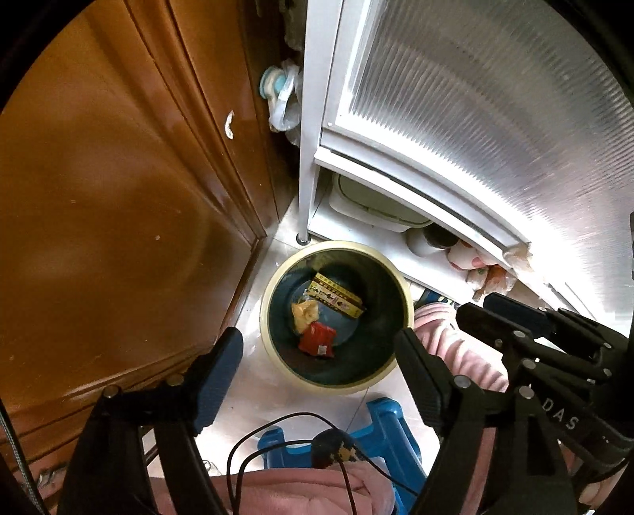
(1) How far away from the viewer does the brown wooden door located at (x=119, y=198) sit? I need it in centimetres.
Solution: about 10.0 centimetres
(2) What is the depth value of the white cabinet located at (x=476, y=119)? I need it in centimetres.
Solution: about 12.0 centimetres
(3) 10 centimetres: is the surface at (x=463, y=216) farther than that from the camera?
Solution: yes
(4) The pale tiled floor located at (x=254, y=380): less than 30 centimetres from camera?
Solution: no
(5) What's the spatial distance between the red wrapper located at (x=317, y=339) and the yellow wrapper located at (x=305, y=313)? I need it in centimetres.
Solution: about 6.6 centimetres
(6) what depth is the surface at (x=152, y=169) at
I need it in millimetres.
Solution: about 117 millimetres
